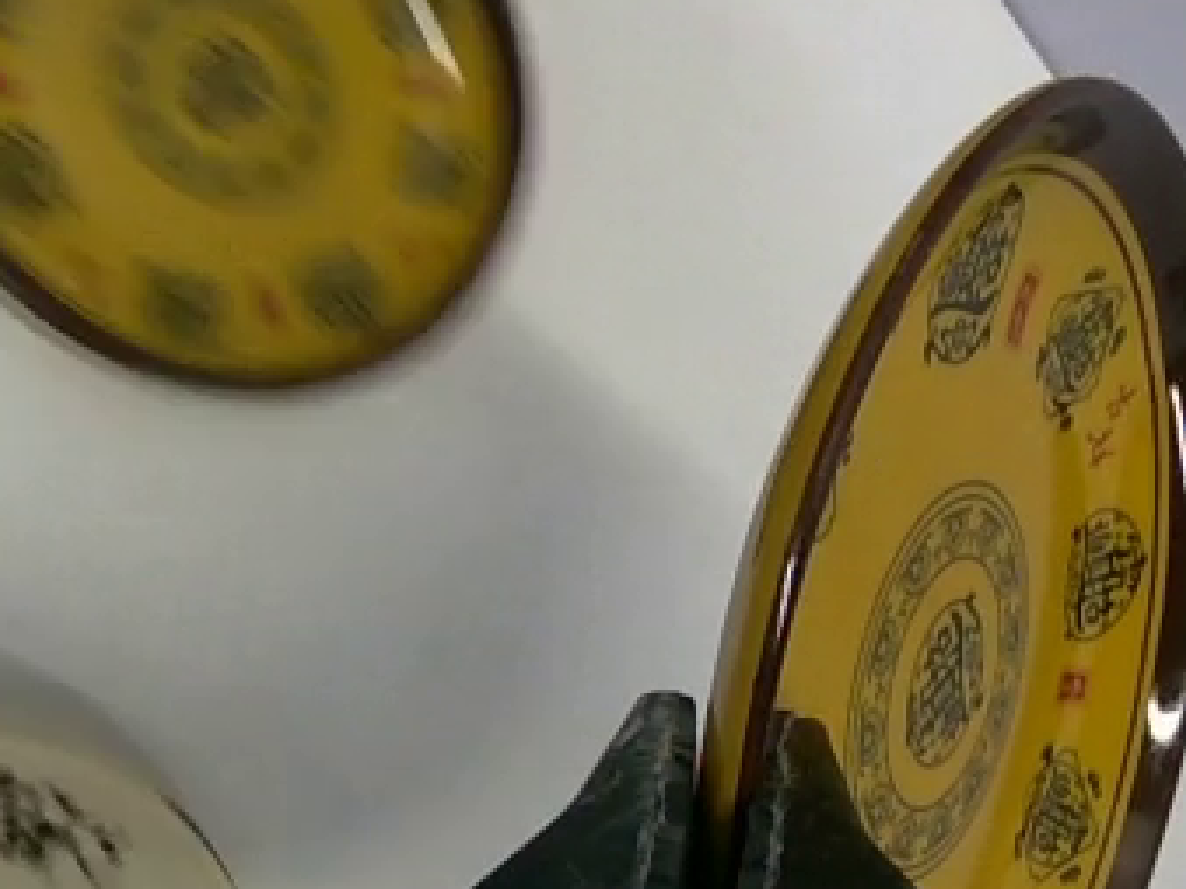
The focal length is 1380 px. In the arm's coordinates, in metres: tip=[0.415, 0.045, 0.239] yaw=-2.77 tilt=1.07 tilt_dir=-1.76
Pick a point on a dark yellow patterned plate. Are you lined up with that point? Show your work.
Dark yellow patterned plate: pixel (197, 54)
Where the gripper would land if lowered straight down: (76, 620)
Error right in the image ≈ 0.024 m
Error up in the image ≈ 0.130 m
Image right, in the arm's axes = (cos(yaw), sin(yaw)) = (cos(-2.77), sin(-2.77)) = (-0.932, -0.363)
Image up, in the arm's axes = (-sin(yaw), cos(yaw)) = (0.363, -0.932)
Move = error right × image right + error up × image up = 0.024 × (-0.932, -0.363) + 0.130 × (0.363, -0.932) = (0.025, -0.130) m
New position = tip + move = (0.415, 0.045) + (0.025, -0.130) = (0.440, -0.085) m
Length of the move = √(0.025² + (-0.130)²) = 0.132 m
Lined up (within 0.02 m)? 0.132 ≥ 0.02, so no
